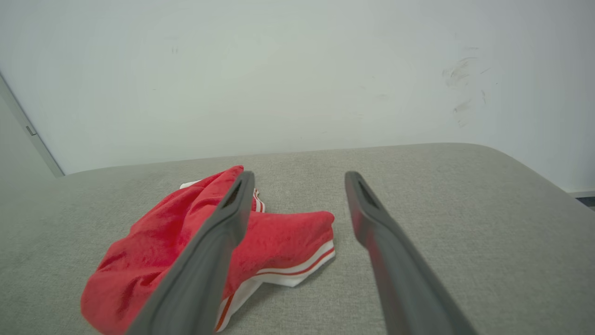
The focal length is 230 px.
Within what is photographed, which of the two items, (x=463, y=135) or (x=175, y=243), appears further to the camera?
(x=463, y=135)

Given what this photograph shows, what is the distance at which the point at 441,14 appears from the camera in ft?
1.675

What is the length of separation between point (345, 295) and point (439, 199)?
195 mm

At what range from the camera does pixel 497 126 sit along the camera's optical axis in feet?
1.987

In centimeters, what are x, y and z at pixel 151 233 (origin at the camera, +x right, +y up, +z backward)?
(-13.8, -6.5, -21.4)

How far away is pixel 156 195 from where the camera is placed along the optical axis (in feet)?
1.299

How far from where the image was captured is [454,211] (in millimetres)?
283

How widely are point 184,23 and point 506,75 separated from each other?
0.841 meters

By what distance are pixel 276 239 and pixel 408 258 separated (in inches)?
5.80

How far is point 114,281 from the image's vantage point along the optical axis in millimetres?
166

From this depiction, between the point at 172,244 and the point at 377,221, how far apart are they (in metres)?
0.212

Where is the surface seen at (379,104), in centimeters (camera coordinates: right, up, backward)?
(22.9, 16.7, -61.8)

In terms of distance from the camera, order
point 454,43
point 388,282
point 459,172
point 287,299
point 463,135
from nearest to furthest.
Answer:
1. point 388,282
2. point 287,299
3. point 459,172
4. point 454,43
5. point 463,135

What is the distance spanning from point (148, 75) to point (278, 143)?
1.411ft

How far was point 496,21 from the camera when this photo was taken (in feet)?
1.645

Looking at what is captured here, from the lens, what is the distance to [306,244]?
210mm

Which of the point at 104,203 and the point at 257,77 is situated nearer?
the point at 104,203

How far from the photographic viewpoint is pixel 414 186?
1.097 feet

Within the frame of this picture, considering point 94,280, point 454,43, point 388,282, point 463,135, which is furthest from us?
point 463,135

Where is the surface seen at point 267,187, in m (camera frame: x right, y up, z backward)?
(-0.046, -0.036, -0.371)

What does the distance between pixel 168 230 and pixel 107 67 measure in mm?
709

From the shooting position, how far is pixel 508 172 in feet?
1.138

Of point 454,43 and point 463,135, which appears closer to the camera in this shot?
point 454,43
